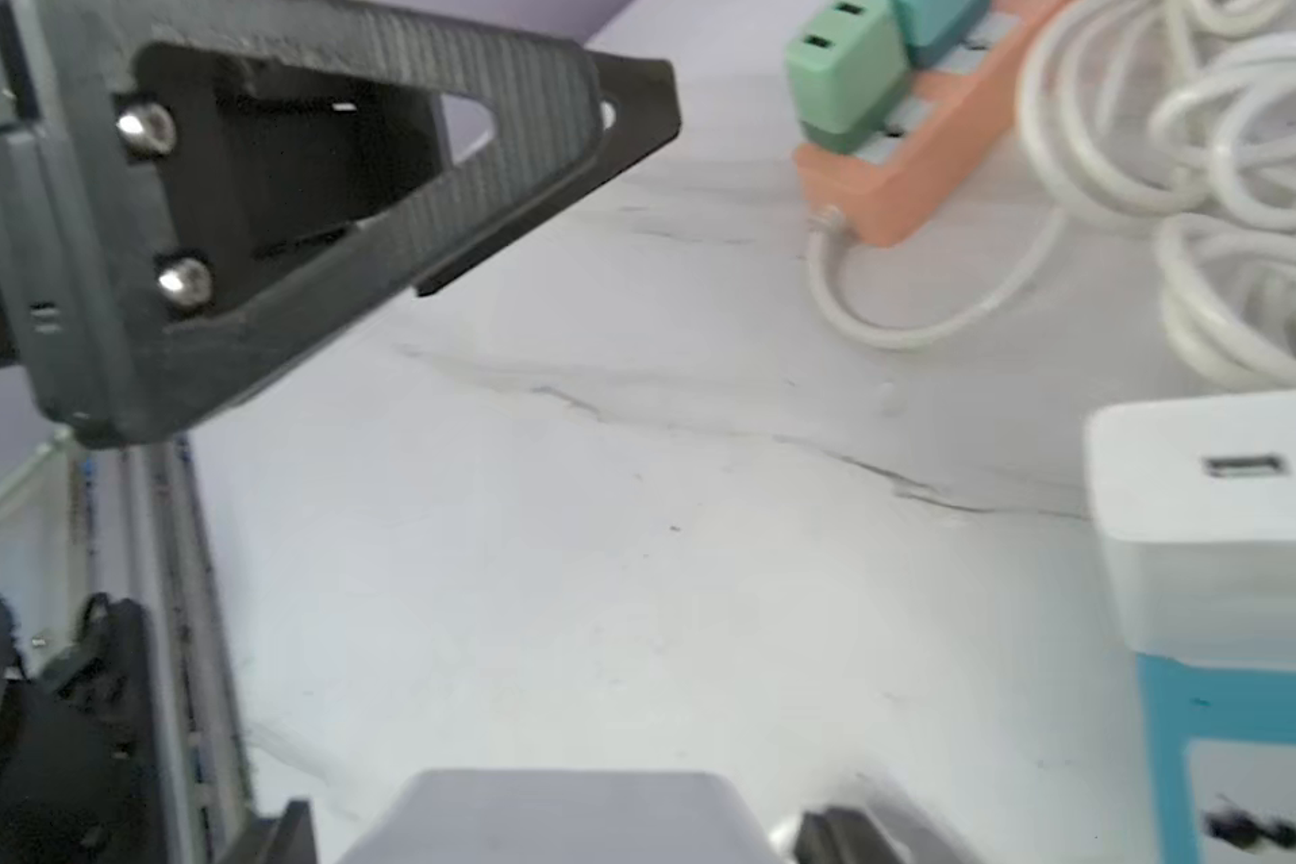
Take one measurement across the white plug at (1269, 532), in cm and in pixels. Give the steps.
Real size ≈ 6.1 cm
Edge pixels: (1258, 394), (1280, 668)
Apparent size = √((1280 - 1258)² + (668 - 394)²) = 275 px
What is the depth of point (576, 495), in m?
0.382
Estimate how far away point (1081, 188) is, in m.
0.296
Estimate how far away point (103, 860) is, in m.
0.384
